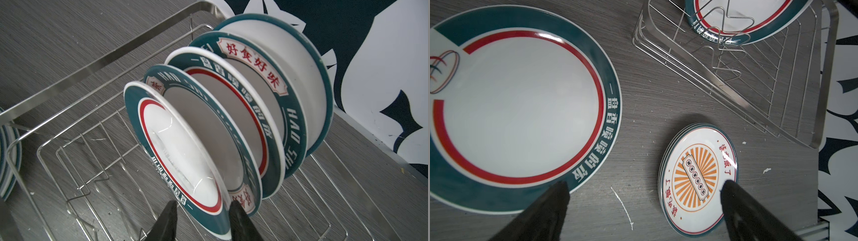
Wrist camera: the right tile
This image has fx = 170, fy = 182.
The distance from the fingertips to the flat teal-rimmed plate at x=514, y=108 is 177 mm.
